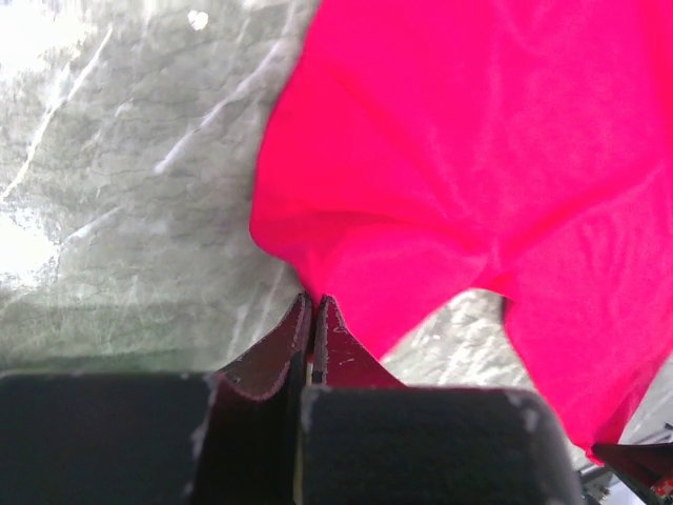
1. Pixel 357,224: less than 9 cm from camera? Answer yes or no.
No
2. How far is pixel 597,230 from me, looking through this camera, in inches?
Approx. 12.8 in
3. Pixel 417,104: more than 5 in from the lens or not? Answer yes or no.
Yes
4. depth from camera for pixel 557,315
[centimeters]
Approx. 35.0 cm
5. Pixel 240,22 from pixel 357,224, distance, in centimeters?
Approx. 10.5 cm
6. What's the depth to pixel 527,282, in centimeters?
Approx. 31.3 cm
